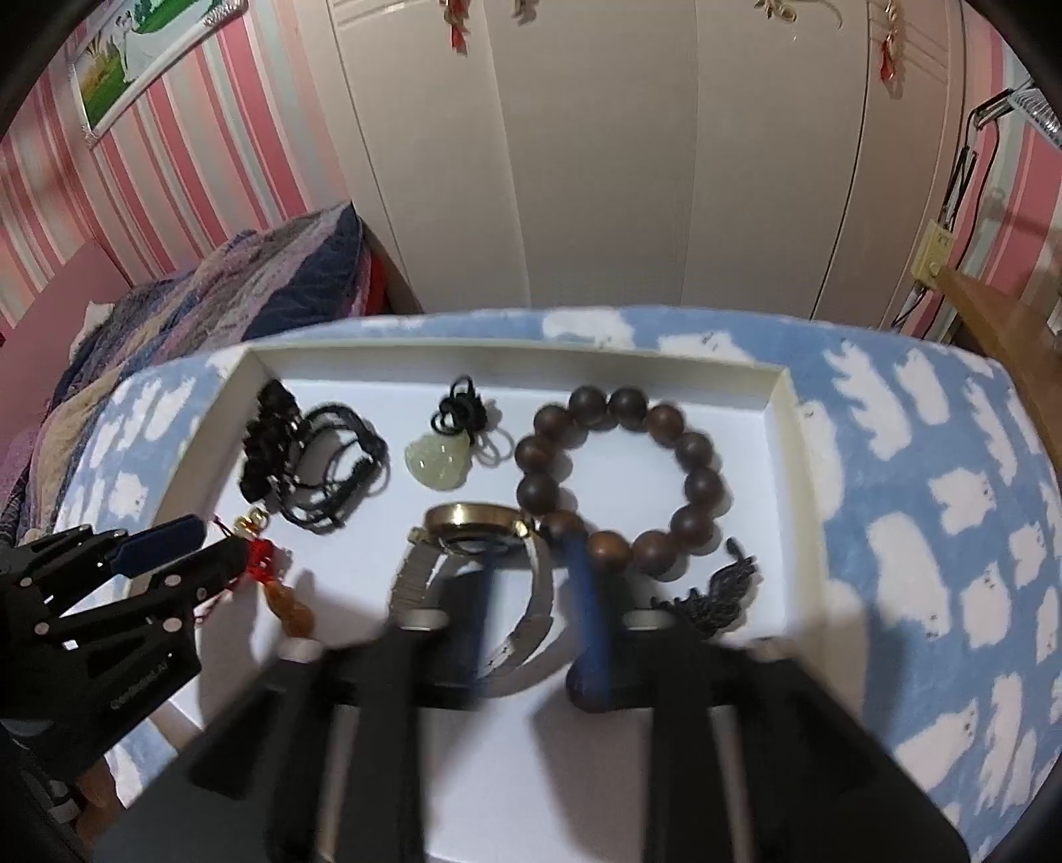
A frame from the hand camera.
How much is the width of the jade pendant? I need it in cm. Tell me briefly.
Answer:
The true width of the jade pendant is 3.4 cm.
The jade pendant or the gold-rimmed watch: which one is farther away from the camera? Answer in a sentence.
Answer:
Between the gold-rimmed watch and the jade pendant, the one that lies farther from the camera is the jade pendant.
